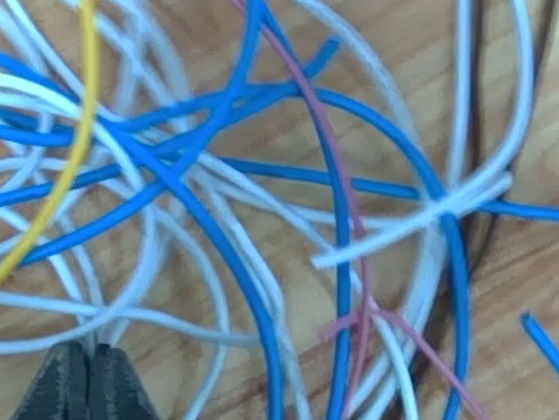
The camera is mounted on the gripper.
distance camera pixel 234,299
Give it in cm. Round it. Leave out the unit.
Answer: 15
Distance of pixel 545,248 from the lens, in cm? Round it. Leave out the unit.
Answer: 17
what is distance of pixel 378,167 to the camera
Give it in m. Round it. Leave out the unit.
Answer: 0.16
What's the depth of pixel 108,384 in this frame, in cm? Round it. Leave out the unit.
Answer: 12
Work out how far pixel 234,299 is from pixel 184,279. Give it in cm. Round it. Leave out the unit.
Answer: 1
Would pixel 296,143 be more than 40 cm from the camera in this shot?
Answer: no
